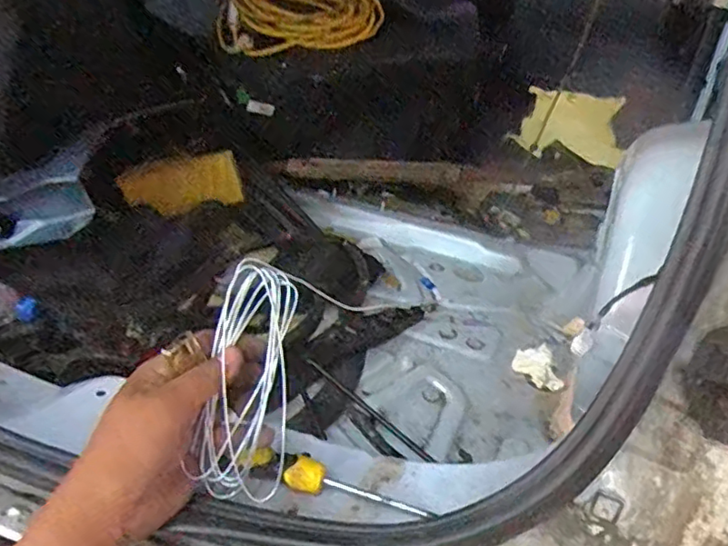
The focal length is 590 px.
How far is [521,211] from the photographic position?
1.462 meters

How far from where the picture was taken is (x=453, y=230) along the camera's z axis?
56.65 inches

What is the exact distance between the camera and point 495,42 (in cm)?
155.1

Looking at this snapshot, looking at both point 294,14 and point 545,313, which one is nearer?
point 545,313

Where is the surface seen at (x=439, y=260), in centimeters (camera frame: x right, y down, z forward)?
(16.9, -2.9, 130.9)

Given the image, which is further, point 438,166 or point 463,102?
point 463,102

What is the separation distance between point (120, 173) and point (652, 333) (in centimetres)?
92.9

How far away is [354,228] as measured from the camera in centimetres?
140.9

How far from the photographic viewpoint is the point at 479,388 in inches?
35.42

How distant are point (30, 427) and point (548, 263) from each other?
1.043m

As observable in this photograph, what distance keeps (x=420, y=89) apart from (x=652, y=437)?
1273mm

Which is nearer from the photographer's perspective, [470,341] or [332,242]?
[470,341]

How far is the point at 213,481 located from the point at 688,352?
0.341 meters

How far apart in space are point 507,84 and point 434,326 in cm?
89.2

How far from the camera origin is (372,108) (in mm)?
1464

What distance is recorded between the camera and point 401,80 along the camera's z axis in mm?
1481

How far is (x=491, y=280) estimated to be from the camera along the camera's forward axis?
1.254 metres

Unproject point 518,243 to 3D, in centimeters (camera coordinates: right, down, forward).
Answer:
(35.6, -6.9, 134.3)

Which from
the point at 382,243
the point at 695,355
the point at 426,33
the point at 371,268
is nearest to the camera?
the point at 695,355

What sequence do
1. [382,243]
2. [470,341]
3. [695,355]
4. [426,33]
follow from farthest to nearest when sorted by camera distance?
[426,33], [382,243], [470,341], [695,355]

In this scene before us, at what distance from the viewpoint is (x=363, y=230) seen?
1406 millimetres

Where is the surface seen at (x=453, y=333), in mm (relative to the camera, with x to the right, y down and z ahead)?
(157, 105, 1021)

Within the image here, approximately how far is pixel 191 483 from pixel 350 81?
46.19 inches
